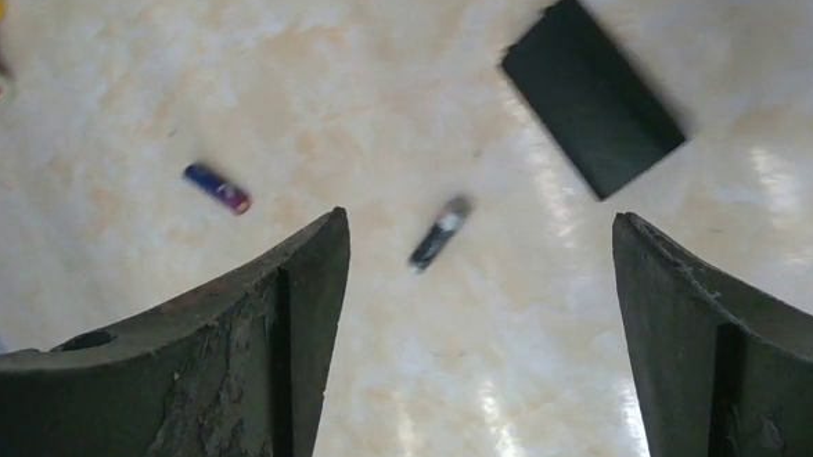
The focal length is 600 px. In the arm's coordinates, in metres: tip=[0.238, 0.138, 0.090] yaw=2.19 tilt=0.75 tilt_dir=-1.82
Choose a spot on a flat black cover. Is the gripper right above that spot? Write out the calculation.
Flat black cover: at (593, 96)
Spot straight below the gripper: (585, 147)
Gap right in the picture ≈ 0.001 m
Gap up in the picture ≈ 0.017 m
Picture right, in the arm's axes = (cos(yaw), sin(yaw)) = (cos(2.19), sin(2.19)) = (-0.580, 0.814)
Picture up, in the arm's axes = (-sin(yaw), cos(yaw)) = (-0.814, -0.580)
Move = gap right × picture right + gap up × picture up = 0.001 × (-0.580, 0.814) + 0.017 × (-0.814, -0.580) = (-0.014, -0.009) m
Goal = tip + move = (0.238, 0.138) + (-0.014, -0.009) = (0.224, 0.129) m
Length of the move = √((-0.014)² + (-0.009)²) = 0.017 m
Lined up (within 0.02 m)? 0.017 < 0.02, so yes
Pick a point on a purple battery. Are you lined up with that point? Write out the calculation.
Purple battery: at (216, 189)
Spot straight below the gripper: (585, 147)
Gap right in the picture ≈ -0.211 m
Gap up in the picture ≈ -0.062 m
Picture right, in the arm's axes = (cos(yaw), sin(yaw)) = (cos(2.19), sin(2.19)) = (-0.580, 0.814)
Picture up, in the arm's axes = (-sin(yaw), cos(yaw)) = (-0.814, -0.580)
Move = gap right × picture right + gap up × picture up = -0.211 × (-0.580, 0.814) + (-0.062) × (-0.814, -0.580) = (0.173, -0.136) m
Goal = tip + move = (0.238, 0.138) + (0.173, -0.136) = (0.411, 0.002) m
Length of the move = √(0.173² + (-0.136)²) = 0.220 m
Lined up (within 0.02 m)? 0.220 ≥ 0.02, so no
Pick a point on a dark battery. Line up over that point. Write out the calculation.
Dark battery: at (441, 231)
Spot straight below the gripper: (585, 147)
Gap right in the picture ≈ -0.064 m
Gap up in the picture ≈ -0.050 m
Picture right, in the arm's axes = (cos(yaw), sin(yaw)) = (cos(2.19), sin(2.19)) = (-0.580, 0.814)
Picture up, in the arm's axes = (-sin(yaw), cos(yaw)) = (-0.814, -0.580)
Move = gap right × picture right + gap up × picture up = -0.064 × (-0.580, 0.814) + (-0.050) × (-0.814, -0.580) = (0.078, -0.023) m
Goal = tip + move = (0.238, 0.138) + (0.078, -0.023) = (0.316, 0.115) m
Length of the move = √(0.078² + (-0.023)²) = 0.081 m
Lined up to begin with (within 0.02 m)? 0.081 ≥ 0.02, so no
